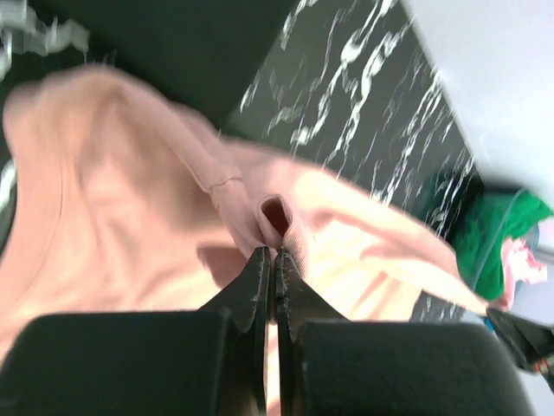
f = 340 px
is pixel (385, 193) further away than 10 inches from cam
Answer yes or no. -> yes
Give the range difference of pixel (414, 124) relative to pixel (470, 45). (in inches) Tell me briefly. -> Roughly 2.8 inches.
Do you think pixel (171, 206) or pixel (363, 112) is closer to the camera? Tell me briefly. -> Going with pixel (171, 206).
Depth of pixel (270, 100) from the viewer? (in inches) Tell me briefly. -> Looks like 11.7 inches.
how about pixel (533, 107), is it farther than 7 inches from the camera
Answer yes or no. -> yes
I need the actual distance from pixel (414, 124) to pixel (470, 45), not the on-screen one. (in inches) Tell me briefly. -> 4.3 inches
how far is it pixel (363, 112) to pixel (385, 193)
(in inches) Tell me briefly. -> 5.0 inches
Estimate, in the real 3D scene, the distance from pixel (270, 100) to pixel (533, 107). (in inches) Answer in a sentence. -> The distance is about 14.2 inches.
